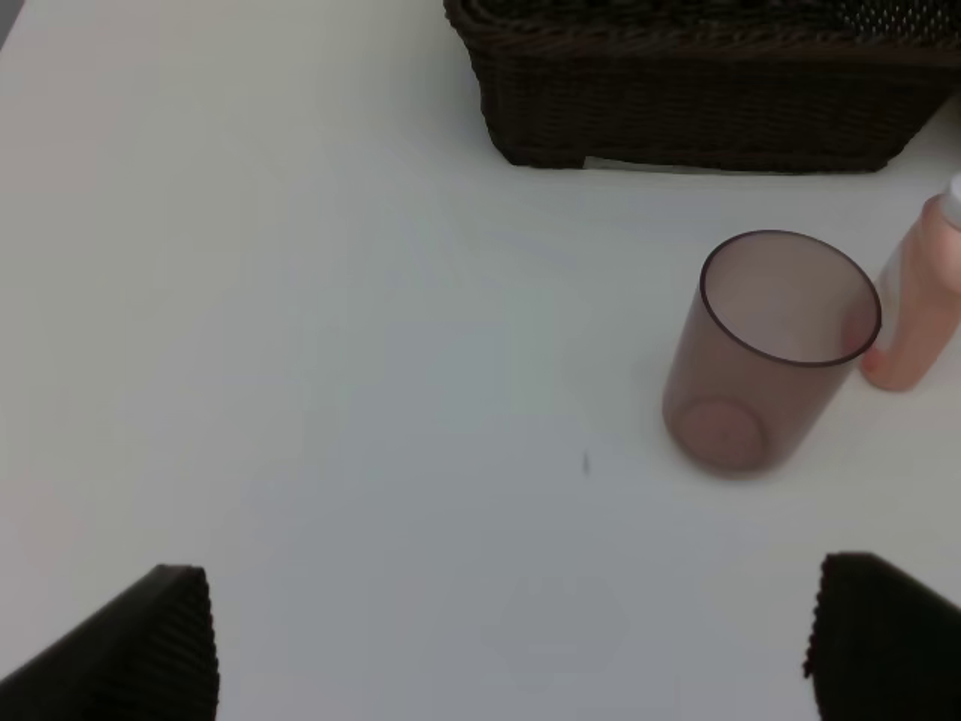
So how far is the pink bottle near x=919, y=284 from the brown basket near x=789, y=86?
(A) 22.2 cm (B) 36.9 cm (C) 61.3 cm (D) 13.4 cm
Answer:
(D) 13.4 cm
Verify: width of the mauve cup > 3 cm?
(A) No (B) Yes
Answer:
(B) Yes
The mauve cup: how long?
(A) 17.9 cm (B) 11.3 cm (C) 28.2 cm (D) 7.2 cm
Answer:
(B) 11.3 cm
